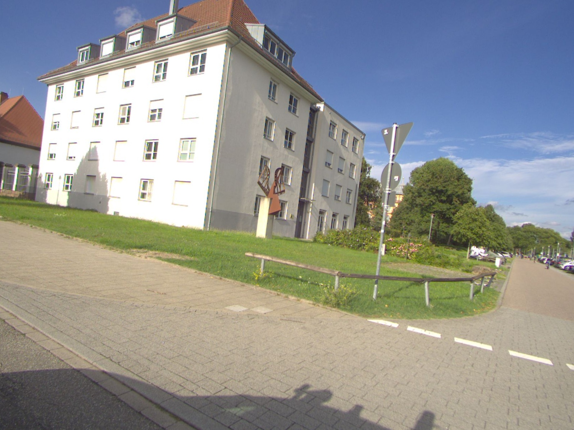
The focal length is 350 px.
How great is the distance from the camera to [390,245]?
24.5 meters

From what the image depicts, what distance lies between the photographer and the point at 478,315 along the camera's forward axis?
316 inches

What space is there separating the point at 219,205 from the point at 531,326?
17.4m

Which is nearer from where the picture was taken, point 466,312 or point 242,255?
point 466,312

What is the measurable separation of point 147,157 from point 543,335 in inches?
964

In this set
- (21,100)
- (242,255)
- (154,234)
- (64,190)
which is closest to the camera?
(242,255)

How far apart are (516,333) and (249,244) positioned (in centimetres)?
1162

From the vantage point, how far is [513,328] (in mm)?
7000

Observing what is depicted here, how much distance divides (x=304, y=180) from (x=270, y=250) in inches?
697

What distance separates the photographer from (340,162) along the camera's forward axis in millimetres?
36384

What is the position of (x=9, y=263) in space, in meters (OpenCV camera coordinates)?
(-5.66, 0.96, 6.99)

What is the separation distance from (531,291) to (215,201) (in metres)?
16.8

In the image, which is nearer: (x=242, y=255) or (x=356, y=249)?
(x=242, y=255)

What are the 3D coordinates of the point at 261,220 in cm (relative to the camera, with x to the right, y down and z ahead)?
(-154, 31, 2125)

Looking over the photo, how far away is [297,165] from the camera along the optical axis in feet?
96.3

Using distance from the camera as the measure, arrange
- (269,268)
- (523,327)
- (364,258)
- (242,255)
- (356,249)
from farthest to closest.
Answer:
(356,249)
(364,258)
(242,255)
(269,268)
(523,327)

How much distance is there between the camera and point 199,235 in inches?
690

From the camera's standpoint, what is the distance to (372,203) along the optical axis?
75064 millimetres

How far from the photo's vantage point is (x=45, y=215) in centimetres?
1827

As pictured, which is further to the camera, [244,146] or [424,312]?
[244,146]

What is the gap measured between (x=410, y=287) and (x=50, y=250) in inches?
387

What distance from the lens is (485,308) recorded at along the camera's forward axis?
9.13 m

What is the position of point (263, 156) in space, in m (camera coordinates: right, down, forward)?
(-1.73, -4.05, 25.43)
